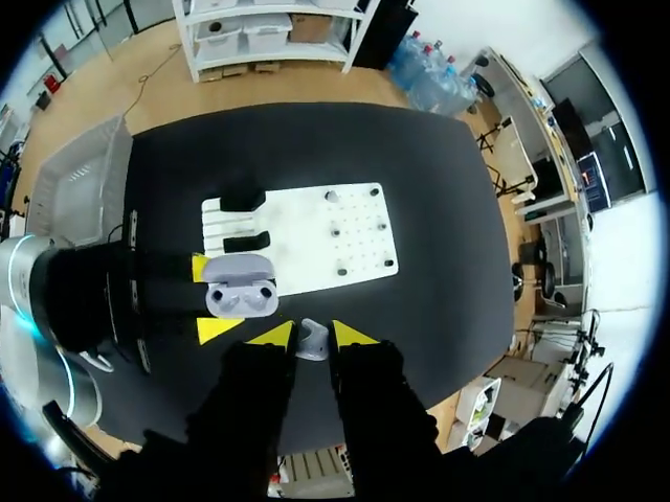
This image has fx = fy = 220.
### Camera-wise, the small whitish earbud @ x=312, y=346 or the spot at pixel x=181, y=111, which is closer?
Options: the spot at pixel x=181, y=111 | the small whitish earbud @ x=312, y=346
the small whitish earbud @ x=312, y=346

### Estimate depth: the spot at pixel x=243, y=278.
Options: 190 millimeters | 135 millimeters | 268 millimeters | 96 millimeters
135 millimeters

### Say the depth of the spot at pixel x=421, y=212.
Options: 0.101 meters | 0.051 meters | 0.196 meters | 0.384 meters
0.384 meters

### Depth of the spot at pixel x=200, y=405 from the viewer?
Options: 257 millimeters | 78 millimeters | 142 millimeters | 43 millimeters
257 millimeters

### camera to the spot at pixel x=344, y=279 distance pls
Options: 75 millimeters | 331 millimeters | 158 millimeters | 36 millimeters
331 millimeters

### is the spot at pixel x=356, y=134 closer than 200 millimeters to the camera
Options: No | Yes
No

